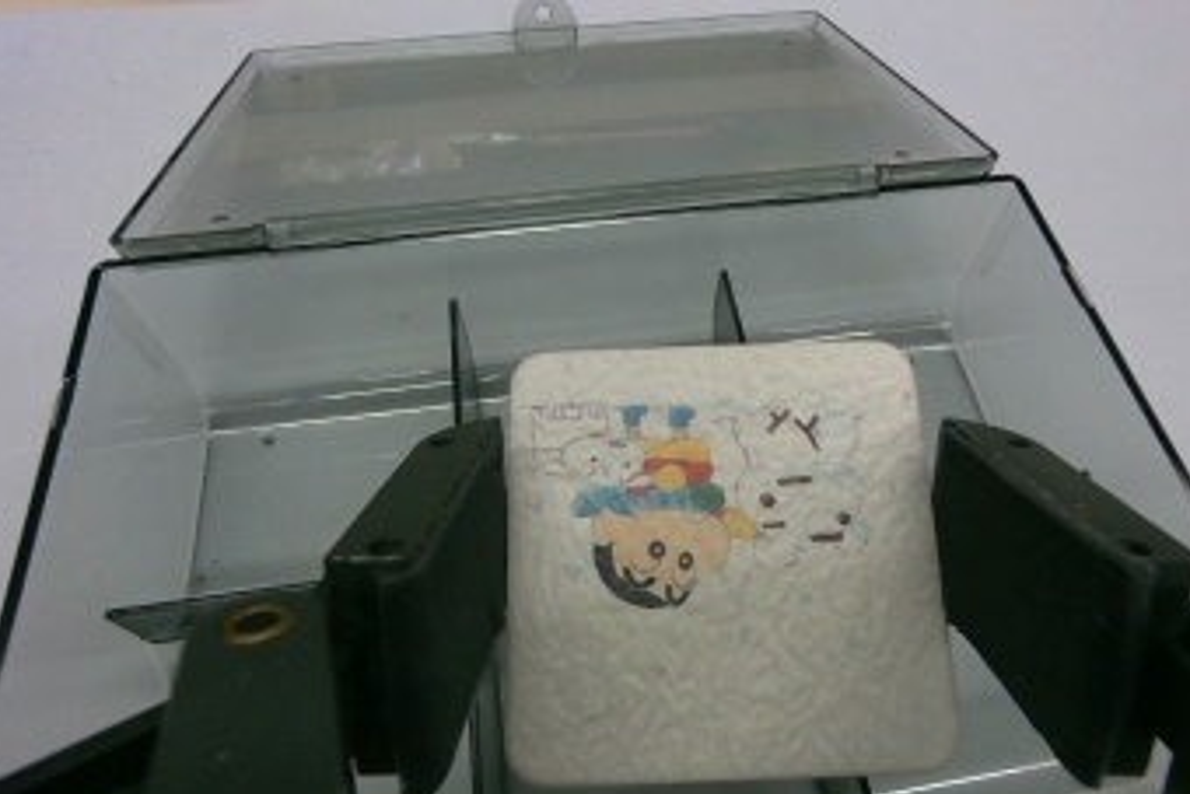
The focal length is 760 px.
Operator: teleop here, will the tile fit between the pads at 30 mm open? True or false?
Robot: False.
Operator: What depth does the camera see the tile at? Give it in mm.
Robot: 89 mm.
